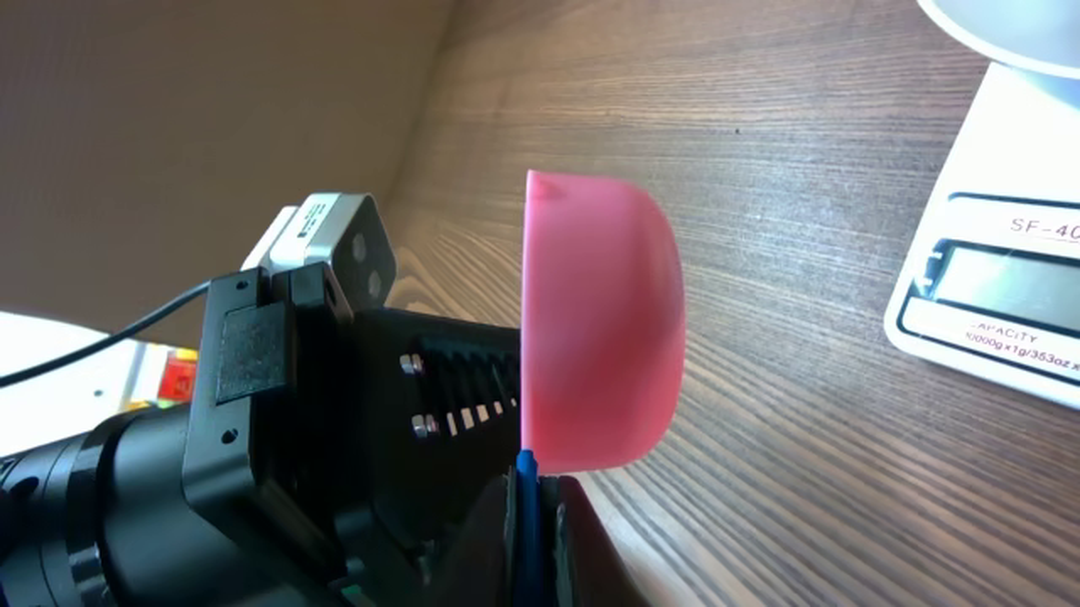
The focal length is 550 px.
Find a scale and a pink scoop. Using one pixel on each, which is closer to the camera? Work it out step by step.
Scale: pixel (984, 304), depth ≈ 19.0 cm
Pink scoop: pixel (601, 285), depth ≈ 11.2 cm
Comparison: 11.2 < 19.0
Closer: pink scoop
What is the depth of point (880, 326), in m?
0.233
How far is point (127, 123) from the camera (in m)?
0.627
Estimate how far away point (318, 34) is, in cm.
68.6
